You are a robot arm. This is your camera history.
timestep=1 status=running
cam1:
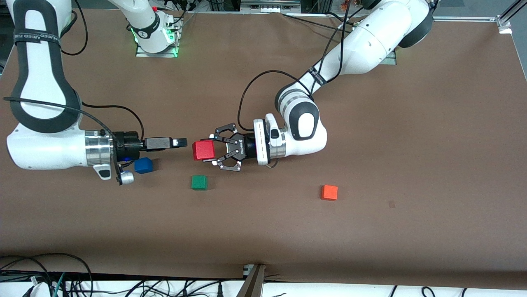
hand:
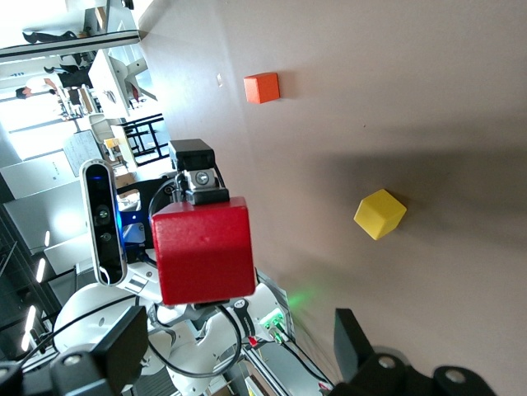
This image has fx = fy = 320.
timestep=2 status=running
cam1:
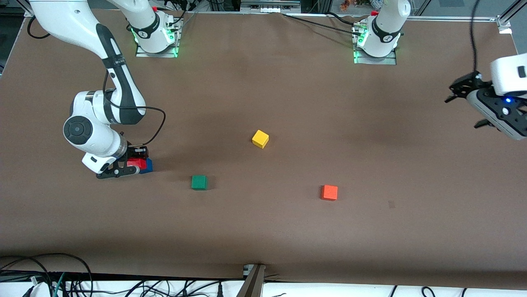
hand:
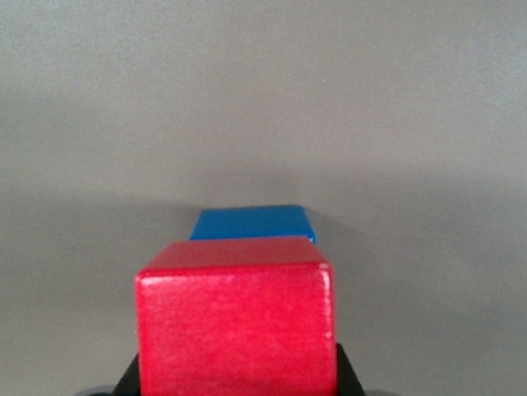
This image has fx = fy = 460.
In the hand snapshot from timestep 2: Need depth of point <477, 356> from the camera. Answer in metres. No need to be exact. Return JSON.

{"result_m": 0.24}

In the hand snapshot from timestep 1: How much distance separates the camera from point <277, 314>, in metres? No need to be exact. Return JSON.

{"result_m": 1.07}

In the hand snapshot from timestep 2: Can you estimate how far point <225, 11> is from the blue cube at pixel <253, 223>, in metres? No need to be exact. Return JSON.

{"result_m": 0.09}

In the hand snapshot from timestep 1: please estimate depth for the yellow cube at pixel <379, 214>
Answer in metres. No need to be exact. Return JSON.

{"result_m": 0.45}

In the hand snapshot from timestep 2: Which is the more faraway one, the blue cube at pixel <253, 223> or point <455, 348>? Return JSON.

{"result": "point <455, 348>"}

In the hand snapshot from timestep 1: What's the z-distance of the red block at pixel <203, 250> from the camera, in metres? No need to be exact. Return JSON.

{"result_m": 0.16}

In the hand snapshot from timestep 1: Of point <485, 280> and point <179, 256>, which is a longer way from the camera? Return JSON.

{"result": "point <485, 280>"}

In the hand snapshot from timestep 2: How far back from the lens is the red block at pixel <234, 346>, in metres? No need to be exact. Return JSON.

{"result_m": 0.12}

